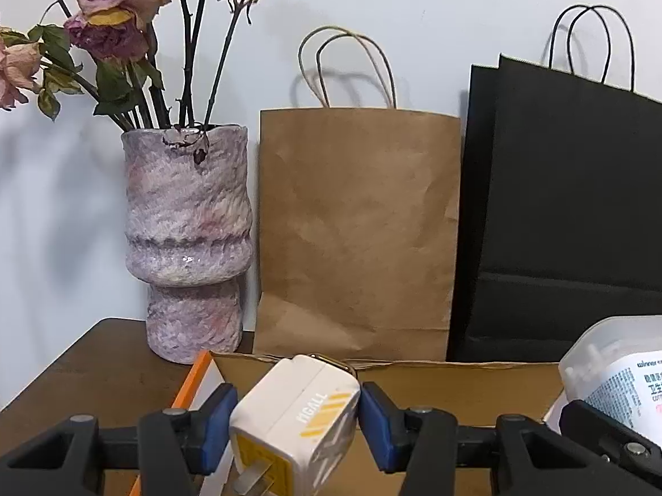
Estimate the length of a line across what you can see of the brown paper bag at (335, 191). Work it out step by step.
True span: about 20.4 cm
Opposite edges: (259, 190), (457, 195)
Span in pixels = sqrt((457 - 259)^2 + (195 - 190)^2) = 198 px
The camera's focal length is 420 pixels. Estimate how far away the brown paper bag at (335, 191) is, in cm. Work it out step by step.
Distance from the camera = focal length * true span / span in pixels = 420 * 20.4 / 198 = 43.3 cm
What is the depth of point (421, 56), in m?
0.397
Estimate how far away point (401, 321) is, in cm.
41.9
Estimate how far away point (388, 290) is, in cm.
41.4
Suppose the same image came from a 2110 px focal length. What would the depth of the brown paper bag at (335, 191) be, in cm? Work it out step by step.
Distance from the camera = focal length * true span / span in pixels = 2110 * 20.4 / 198 = 217.4 cm
